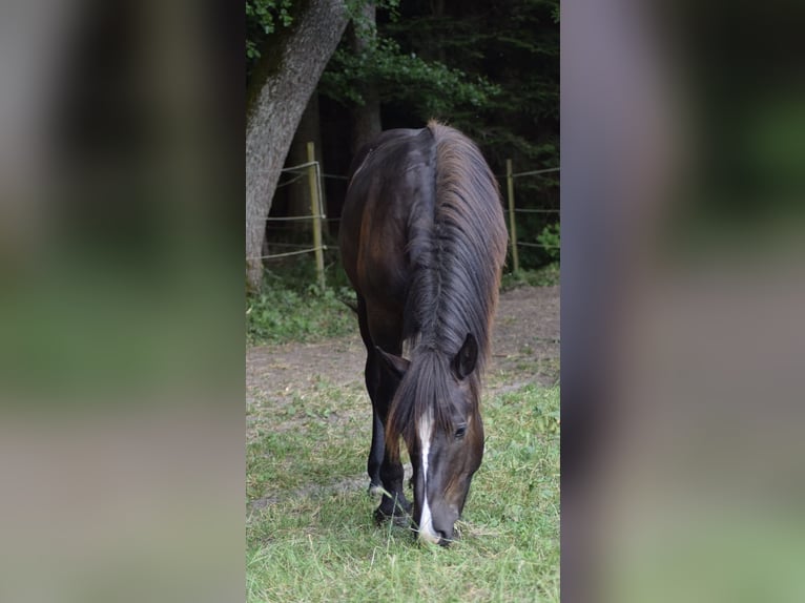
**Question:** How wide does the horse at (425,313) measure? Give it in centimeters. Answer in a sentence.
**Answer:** Side to side, the width of the horse at (425,313) is about 45.7 centimeters.

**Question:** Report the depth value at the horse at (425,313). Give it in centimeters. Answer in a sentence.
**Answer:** The estimated depth of the horse at (425,313) from the camera is 390.3 centimeters.

